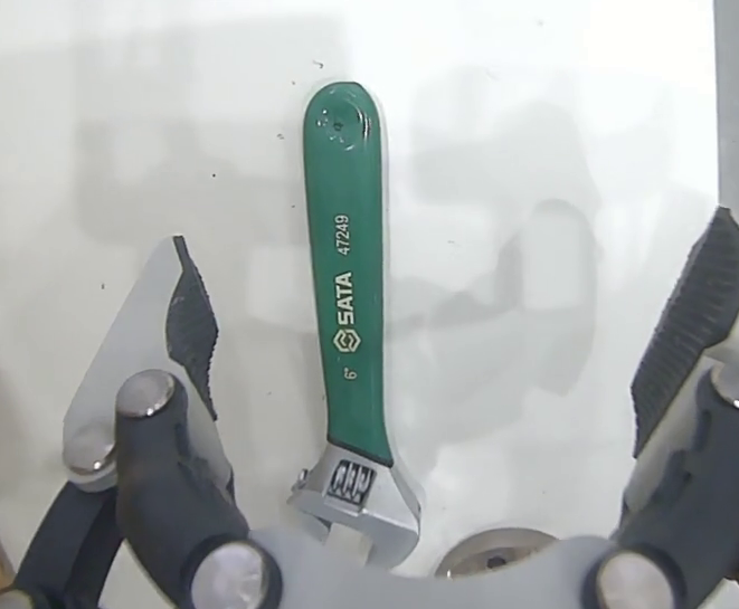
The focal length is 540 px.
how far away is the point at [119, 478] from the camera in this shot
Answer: The camera sees the point at [119, 478] at a depth of 8.1 cm.
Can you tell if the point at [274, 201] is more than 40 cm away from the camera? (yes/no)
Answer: no
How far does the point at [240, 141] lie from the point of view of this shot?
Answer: In camera coordinates, the point at [240, 141] has a depth of 15.1 cm.
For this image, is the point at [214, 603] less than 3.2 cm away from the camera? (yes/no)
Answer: no
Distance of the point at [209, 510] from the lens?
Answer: Looking through the camera, the point at [209, 510] is about 7.6 cm away.
